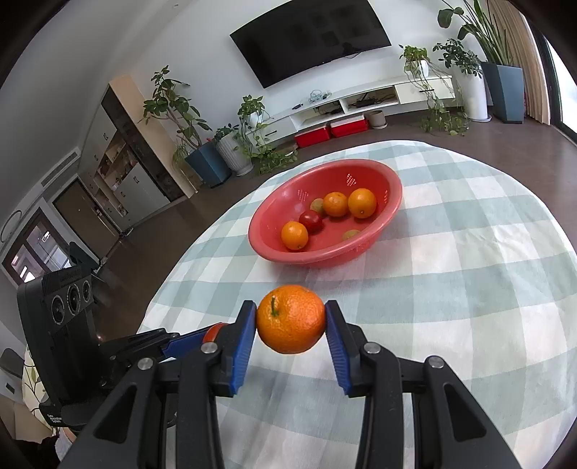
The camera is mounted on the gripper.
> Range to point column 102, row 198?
~3.67m
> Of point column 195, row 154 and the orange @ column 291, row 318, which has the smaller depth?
The orange @ column 291, row 318
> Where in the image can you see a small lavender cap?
Not visible
